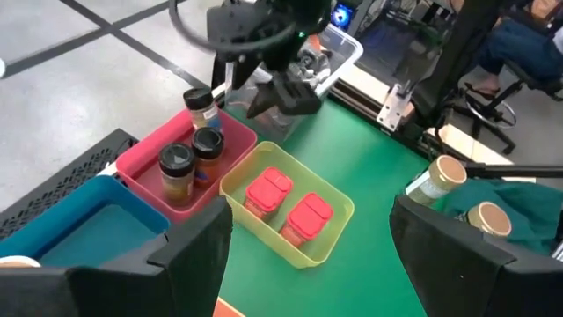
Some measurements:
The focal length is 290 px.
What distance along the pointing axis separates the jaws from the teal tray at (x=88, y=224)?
approx. 24cm
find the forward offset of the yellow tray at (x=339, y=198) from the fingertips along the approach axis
approx. 32cm
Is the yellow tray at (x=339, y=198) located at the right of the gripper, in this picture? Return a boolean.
true
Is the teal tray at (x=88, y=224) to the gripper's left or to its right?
left
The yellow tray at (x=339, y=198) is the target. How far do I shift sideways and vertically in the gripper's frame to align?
right by 8cm; down by 16cm
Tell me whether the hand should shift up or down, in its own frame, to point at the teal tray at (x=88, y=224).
down
